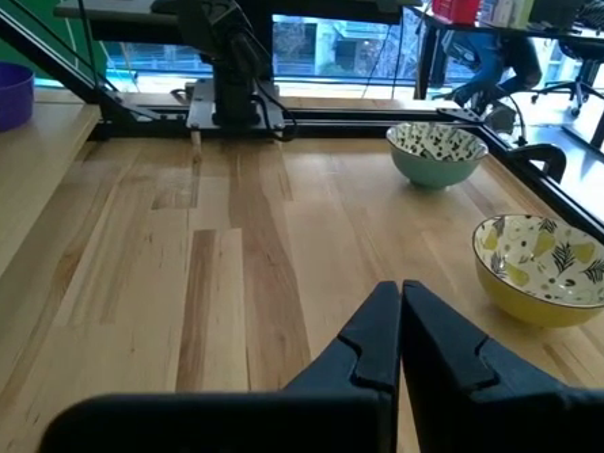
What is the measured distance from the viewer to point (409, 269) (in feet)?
1.297

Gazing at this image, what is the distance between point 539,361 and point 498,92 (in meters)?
3.062

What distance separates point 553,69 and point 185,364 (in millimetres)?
3923

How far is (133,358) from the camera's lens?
12.22 inches

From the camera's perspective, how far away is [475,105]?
9.709 feet

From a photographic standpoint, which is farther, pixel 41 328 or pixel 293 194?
pixel 293 194

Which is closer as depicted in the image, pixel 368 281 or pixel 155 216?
pixel 368 281

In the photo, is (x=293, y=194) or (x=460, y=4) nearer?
(x=293, y=194)

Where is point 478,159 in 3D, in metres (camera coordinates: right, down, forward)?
(0.201, -0.077, 0.482)

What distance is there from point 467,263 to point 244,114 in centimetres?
36.2

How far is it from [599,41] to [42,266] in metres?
2.853

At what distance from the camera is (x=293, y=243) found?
1.394 ft

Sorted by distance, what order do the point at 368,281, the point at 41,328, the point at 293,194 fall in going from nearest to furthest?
the point at 41,328 < the point at 368,281 < the point at 293,194

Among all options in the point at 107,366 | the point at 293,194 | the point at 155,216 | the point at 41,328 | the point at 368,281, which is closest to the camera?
the point at 107,366

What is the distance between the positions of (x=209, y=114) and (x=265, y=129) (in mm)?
83

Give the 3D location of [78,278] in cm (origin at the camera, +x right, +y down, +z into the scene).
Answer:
(-17.5, 4.2, 37.5)

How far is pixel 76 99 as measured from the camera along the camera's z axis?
576 mm

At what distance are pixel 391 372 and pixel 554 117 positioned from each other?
3.861 meters

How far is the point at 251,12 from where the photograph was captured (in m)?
1.011

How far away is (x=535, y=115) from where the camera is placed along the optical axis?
3.269 metres

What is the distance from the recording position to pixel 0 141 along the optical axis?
46.9 cm

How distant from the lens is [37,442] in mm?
262

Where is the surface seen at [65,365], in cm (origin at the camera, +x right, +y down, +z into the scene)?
(-15.0, 9.0, 30.5)
